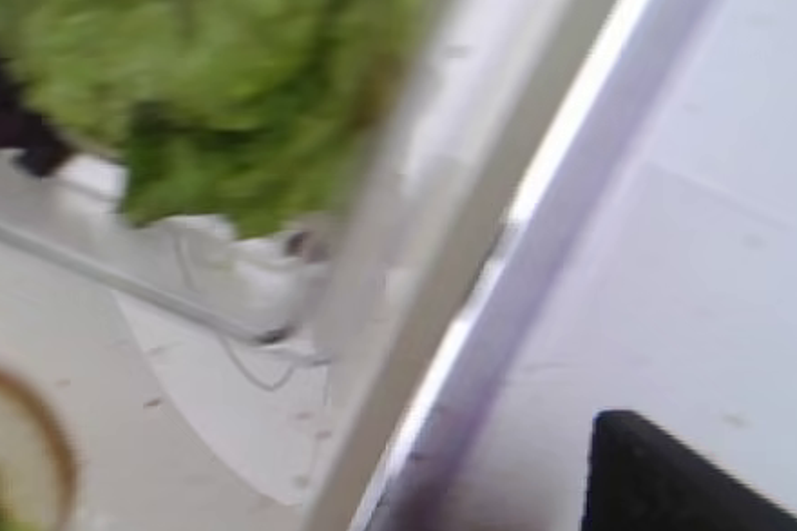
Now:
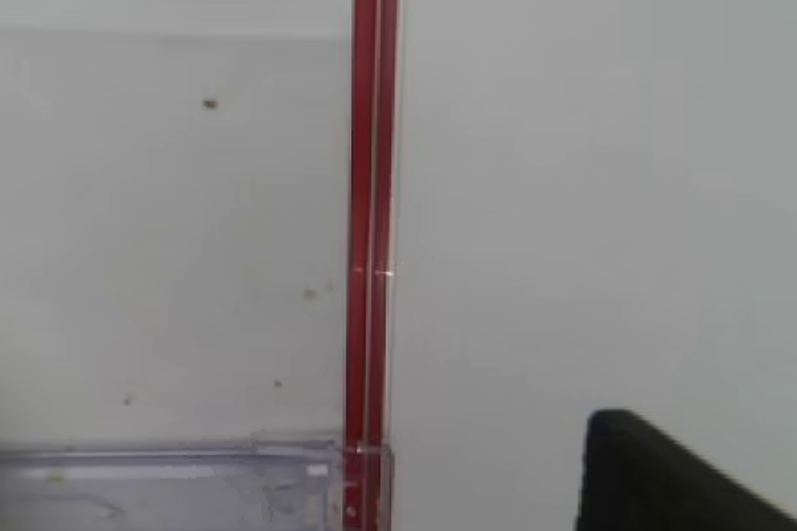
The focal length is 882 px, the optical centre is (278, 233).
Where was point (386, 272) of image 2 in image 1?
out of view
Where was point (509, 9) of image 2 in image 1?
out of view
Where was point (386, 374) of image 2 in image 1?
out of view
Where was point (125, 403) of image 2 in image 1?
out of view
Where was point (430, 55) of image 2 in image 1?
out of view
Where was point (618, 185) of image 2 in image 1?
out of view
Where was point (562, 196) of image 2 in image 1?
out of view
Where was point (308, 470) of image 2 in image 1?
out of view
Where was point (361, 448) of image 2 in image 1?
out of view
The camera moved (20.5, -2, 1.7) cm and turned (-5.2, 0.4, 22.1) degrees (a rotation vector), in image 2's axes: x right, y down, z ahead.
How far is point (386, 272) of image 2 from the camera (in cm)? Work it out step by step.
In image 1: out of view, so can't triangulate
Depth by eye ≈ 22.6 cm
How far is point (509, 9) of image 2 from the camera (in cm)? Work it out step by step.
In image 1: out of view, so can't triangulate
Depth by eye ≈ 20.9 cm
